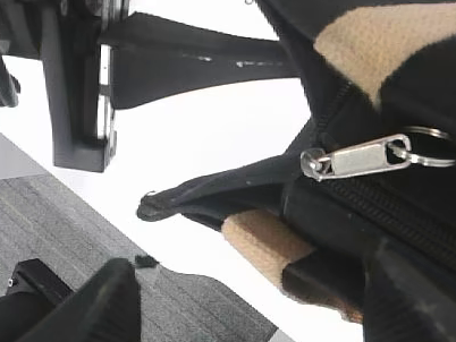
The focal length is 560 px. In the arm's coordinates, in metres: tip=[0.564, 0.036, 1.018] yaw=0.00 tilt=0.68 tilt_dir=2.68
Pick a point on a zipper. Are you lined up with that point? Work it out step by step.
Zipper: at (438, 242)
Spot straight below the gripper: (357, 247)
Offset right in the picture ≈ 0.022 m
Offset up in the picture ≈ 0.004 m
Picture right, in the arm's axes = (cos(yaw), sin(yaw)) = (cos(0.00), sin(0.00)) = (1.000, 0.000)
Picture up, in the arm's axes = (-sin(yaw), cos(yaw)) = (0.000, 1.000)
Move = offset right × picture right + offset up × picture up = 0.022 × (1.000, 0.000) + 0.004 × (0.000, 1.000) = (0.022, 0.004) m
Goal = tip + move = (0.564, 0.036) + (0.022, 0.004) = (0.586, 0.040) m
Length of the move = √(0.022² + 0.004²) = 0.022 m
Lined up (within 0.02 m)? 0.022 ≥ 0.02, so no
